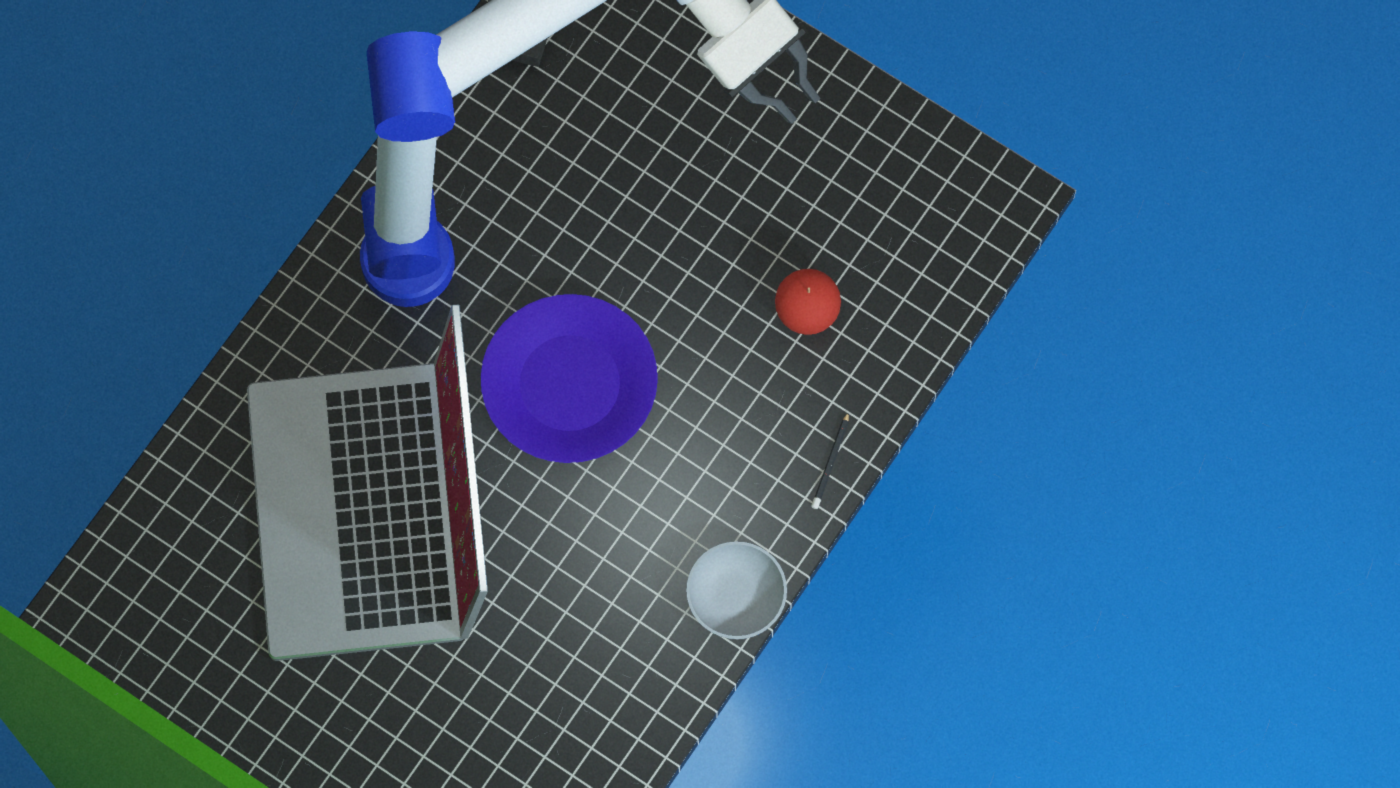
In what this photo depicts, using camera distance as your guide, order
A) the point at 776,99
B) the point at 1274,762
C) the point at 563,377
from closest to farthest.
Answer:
the point at 776,99 → the point at 563,377 → the point at 1274,762

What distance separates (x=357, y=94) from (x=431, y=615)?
43.63 inches

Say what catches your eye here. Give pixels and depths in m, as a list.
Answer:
- bowl (736,590): 4.123 m
- pencil (830,462): 4.162 m

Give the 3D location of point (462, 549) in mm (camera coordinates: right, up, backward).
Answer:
(-245, -160, -4039)

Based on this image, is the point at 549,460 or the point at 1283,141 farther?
the point at 1283,141

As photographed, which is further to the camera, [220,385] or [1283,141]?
[1283,141]

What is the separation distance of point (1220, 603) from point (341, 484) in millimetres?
1226

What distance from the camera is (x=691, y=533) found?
414.6 centimetres

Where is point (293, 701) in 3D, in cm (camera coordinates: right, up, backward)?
(-42.5, -32.1, -409.3)

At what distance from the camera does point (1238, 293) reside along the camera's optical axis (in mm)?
4932

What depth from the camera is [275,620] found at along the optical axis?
4.107 m

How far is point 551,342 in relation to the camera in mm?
4206

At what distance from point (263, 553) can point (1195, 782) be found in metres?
1.264

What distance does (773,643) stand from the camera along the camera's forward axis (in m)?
4.798

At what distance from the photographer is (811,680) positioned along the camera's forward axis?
4784mm

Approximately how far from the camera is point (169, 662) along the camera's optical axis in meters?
4.106

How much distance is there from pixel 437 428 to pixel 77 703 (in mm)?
640

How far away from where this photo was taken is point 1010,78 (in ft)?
16.466
